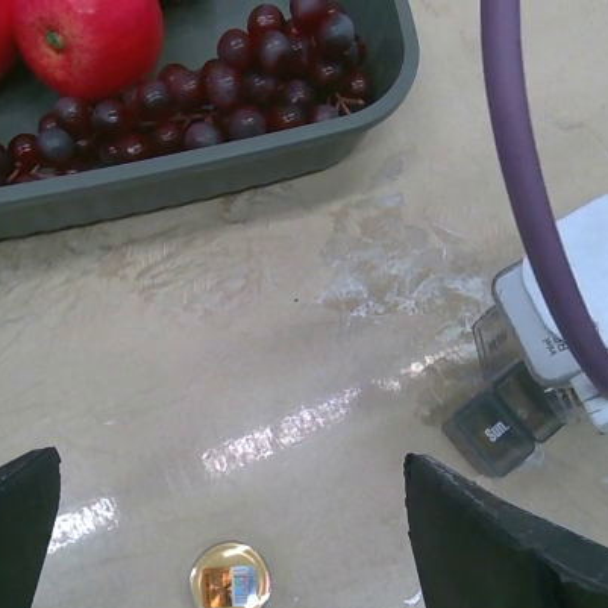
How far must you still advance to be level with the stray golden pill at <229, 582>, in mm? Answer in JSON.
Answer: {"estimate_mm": 28}
